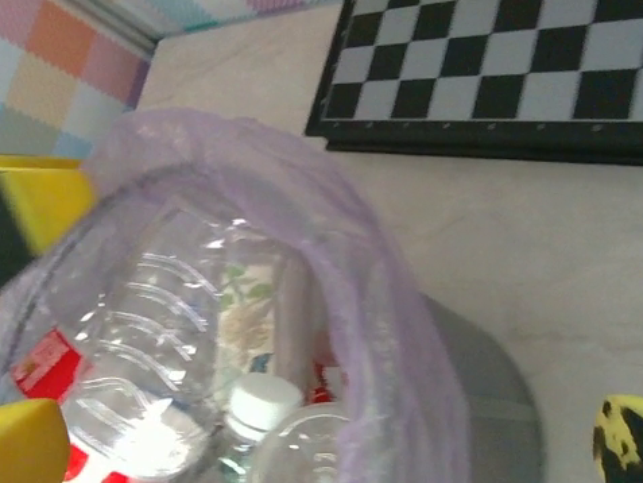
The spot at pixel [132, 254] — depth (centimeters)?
23.6
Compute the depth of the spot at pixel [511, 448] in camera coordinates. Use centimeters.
38.7
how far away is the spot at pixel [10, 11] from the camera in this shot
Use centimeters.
73.6
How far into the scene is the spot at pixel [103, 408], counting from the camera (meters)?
0.220
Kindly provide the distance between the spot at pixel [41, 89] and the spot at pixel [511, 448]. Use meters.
0.780
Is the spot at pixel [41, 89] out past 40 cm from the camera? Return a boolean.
True
